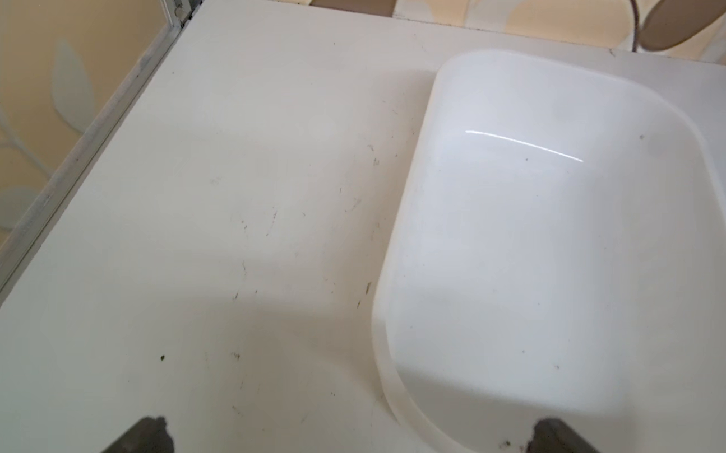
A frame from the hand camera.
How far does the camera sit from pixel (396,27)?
~392 mm.
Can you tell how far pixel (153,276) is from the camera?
~224 mm.
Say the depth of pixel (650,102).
~254 mm.
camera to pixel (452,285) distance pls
~234 mm.
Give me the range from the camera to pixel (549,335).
~222 mm.
